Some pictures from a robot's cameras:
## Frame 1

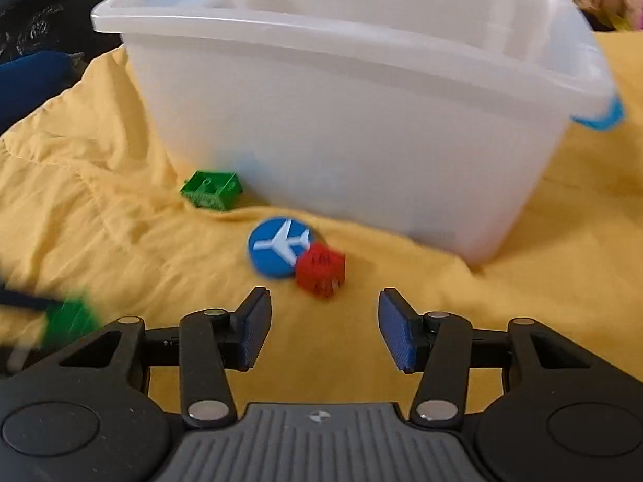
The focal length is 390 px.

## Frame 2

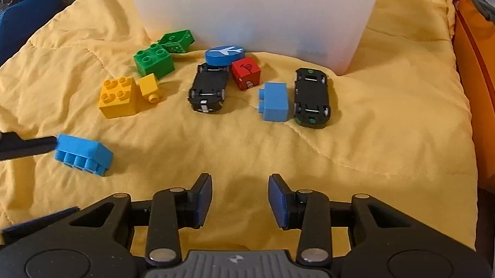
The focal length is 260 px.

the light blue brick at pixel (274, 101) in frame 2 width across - 2.4 cm
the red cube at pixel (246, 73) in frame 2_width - 2.6 cm
